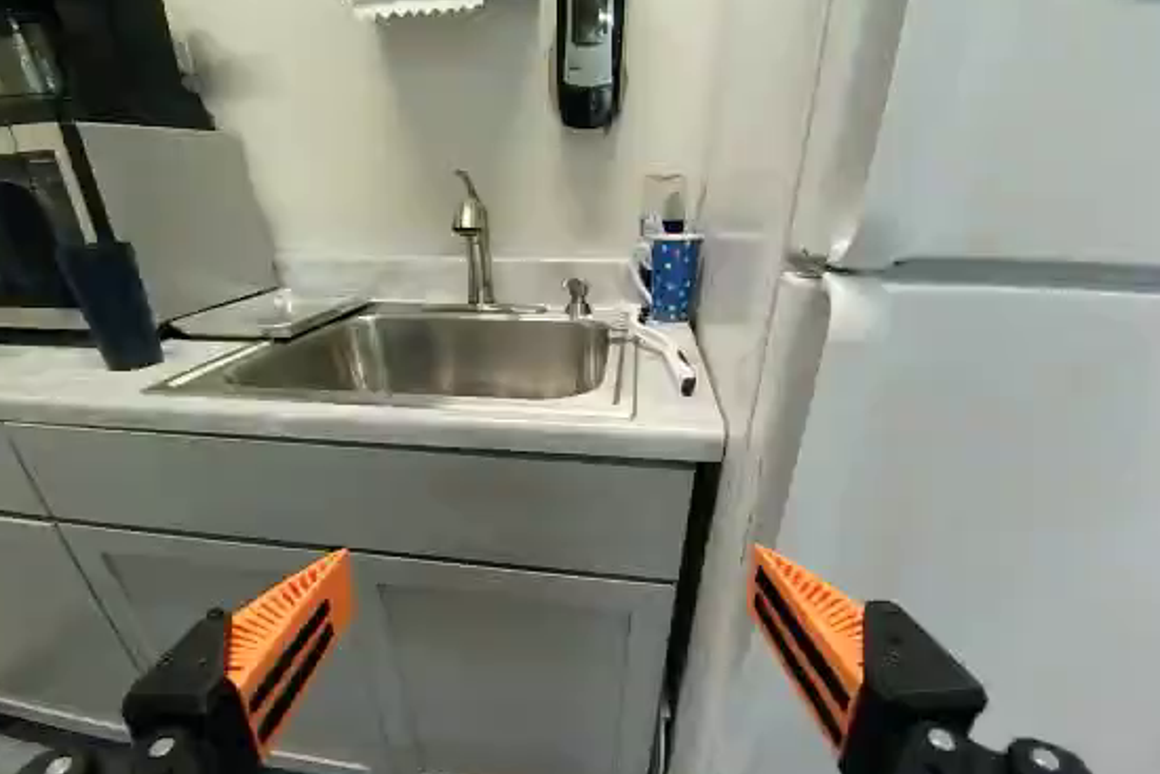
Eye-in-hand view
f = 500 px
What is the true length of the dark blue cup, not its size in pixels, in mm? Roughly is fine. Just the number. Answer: 164
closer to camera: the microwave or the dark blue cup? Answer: dark blue cup
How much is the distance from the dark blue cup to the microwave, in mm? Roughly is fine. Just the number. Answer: 274
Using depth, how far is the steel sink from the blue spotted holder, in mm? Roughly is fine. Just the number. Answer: 432
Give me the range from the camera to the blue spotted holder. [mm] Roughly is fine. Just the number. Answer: 849
